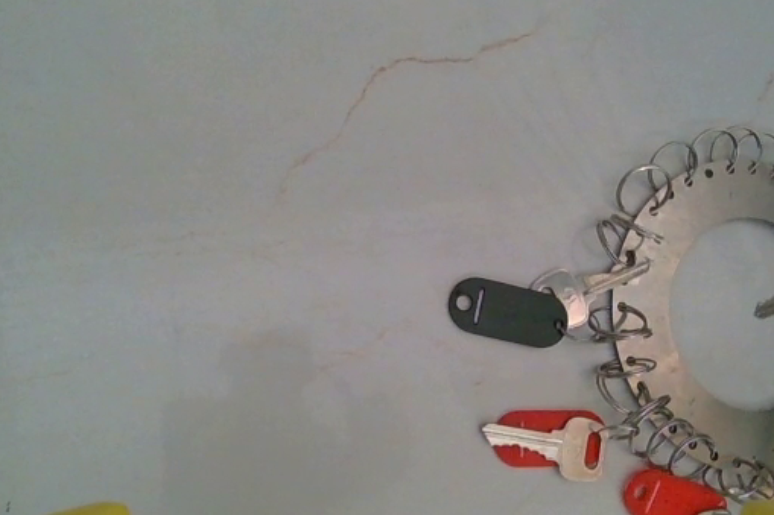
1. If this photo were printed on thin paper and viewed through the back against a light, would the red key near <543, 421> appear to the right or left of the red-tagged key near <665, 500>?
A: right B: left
A
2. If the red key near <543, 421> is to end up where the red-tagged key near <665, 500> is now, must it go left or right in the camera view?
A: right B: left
A
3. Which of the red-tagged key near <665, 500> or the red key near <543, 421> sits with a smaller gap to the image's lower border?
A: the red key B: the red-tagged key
B
